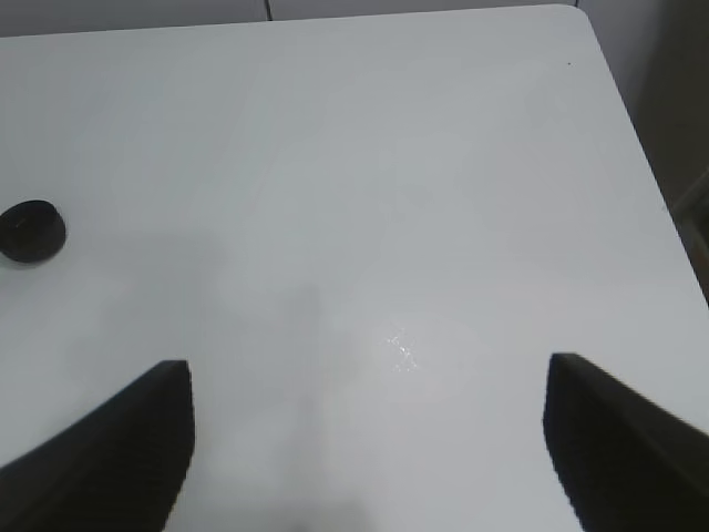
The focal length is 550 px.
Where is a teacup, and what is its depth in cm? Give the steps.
Pixel: (32, 232)
Edge pixels: (33, 200), (33, 264)
Span in the image = 264 - 200 = 64 px
Physical span ≈ 5.0 cm
Distance from the camera = focal length × physical span / span in the image = 550 × 5.0 / 64 = 43.0 cm
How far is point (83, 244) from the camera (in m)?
0.44
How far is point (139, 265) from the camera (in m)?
0.42
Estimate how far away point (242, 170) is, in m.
0.48
